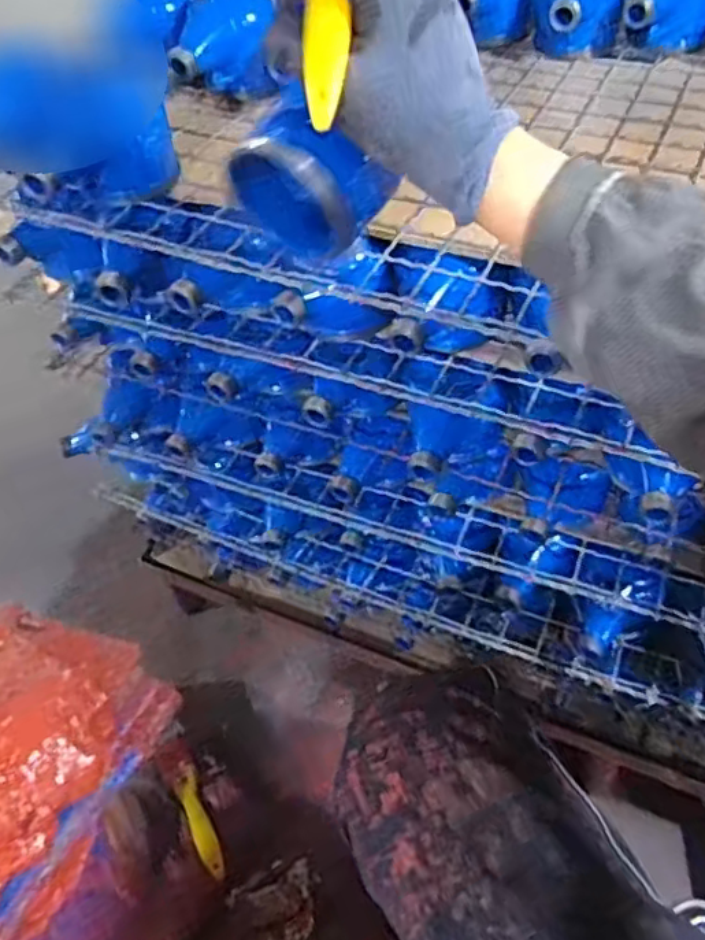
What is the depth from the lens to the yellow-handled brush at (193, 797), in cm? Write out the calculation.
Opposite edges: (167, 740), (221, 882)
Physical size parallel to the image plane ≈ 16.5 cm
Apparent size = √((221 - 167)² + (882 - 740)²) = 152 px
Focal length ≈ 760 px
Depth = focal length · physical size / apparent size = 760 · 16.5 / 152 = 82.5 cm
